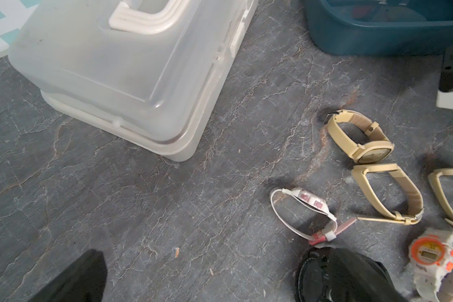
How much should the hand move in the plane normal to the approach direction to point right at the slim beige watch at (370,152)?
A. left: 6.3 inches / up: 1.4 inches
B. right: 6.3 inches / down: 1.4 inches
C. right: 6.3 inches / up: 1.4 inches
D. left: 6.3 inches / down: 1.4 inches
B
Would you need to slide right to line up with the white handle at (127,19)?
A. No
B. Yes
A
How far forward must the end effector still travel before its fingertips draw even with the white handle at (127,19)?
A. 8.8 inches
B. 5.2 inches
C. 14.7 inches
B
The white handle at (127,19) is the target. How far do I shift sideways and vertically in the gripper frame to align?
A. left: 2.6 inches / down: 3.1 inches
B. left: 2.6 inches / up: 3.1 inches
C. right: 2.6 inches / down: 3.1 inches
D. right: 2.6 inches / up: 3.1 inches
B
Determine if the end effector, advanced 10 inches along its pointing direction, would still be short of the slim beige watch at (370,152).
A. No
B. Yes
A
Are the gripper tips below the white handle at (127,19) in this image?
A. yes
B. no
A
